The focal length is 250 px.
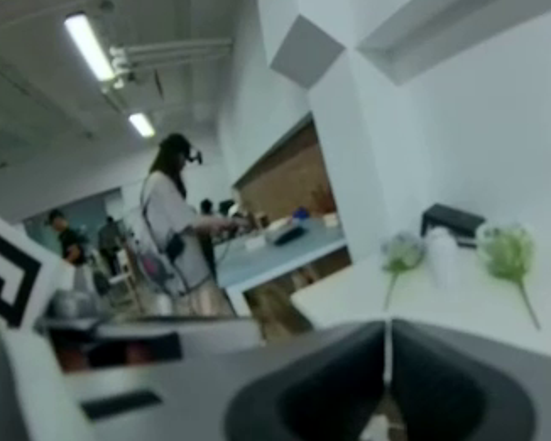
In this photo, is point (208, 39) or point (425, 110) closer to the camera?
point (425, 110)

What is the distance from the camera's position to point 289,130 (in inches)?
68.10

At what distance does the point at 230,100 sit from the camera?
11.650 feet

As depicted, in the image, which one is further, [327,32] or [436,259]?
[327,32]

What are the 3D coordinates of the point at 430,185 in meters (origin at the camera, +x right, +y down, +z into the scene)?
(0.559, -0.128, 0.807)

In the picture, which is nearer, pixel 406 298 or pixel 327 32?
pixel 406 298

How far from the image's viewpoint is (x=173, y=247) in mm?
1543

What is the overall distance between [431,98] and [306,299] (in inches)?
29.70

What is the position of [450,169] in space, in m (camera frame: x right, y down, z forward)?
(0.571, -0.168, 0.694)

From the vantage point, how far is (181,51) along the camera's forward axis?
2817mm

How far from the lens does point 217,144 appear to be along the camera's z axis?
19.923ft

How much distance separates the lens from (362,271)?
2.307 feet

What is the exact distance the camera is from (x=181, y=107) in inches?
189.51

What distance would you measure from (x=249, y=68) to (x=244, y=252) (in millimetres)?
1762

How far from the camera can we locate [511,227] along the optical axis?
368 millimetres

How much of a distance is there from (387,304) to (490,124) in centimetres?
58.0

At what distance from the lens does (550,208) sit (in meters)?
0.394

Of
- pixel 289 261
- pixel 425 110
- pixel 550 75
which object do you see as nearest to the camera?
pixel 550 75

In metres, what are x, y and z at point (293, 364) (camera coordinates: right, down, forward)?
(0.003, 0.042, 0.072)

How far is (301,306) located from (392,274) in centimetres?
25.0

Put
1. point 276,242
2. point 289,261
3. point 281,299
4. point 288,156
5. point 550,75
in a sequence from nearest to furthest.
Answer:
point 550,75
point 289,261
point 276,242
point 288,156
point 281,299

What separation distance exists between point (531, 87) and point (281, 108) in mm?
1566

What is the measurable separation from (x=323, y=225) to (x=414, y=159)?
865mm
